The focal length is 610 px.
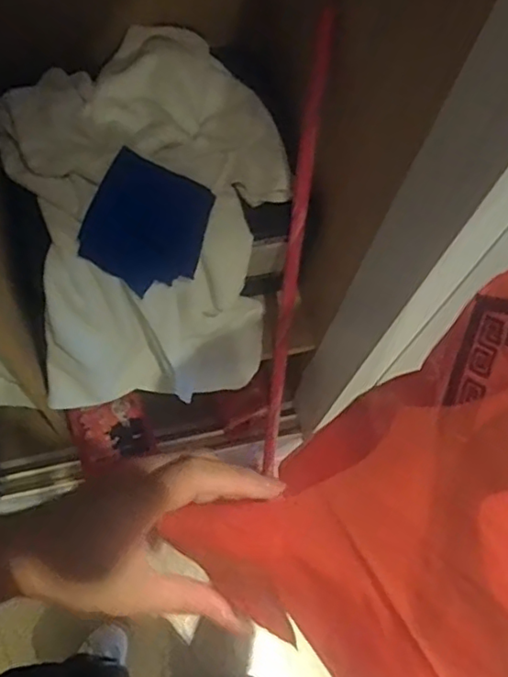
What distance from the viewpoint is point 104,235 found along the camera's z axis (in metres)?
0.77

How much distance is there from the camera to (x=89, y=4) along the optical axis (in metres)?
0.84

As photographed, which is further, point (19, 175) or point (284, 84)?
point (284, 84)

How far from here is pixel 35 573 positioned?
0.29 metres

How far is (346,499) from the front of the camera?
0.26 m

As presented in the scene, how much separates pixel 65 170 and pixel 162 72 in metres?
0.19

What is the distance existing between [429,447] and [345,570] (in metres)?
0.09

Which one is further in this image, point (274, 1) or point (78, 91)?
point (274, 1)

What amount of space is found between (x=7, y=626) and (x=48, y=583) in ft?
3.36

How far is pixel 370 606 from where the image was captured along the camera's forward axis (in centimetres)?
27.2

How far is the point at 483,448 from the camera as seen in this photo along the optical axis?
0.682ft

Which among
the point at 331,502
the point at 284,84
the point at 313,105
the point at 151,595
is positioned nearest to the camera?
the point at 331,502

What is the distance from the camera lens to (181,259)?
2.626 ft

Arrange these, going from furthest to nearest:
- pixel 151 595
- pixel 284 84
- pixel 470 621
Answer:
pixel 284 84, pixel 151 595, pixel 470 621

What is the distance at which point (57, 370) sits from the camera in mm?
906

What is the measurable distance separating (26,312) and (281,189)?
40.6 cm

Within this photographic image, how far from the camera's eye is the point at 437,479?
0.22 metres

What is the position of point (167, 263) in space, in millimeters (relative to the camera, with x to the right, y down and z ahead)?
(-115, -98, 793)

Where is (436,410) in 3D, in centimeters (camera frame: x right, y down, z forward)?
(6.5, 2.6, 22.2)

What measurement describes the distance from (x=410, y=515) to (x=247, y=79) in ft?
2.94

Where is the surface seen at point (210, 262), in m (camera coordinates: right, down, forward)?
(-0.066, -0.113, 0.904)

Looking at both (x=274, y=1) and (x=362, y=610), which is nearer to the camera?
(x=362, y=610)

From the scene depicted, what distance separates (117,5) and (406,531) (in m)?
0.87
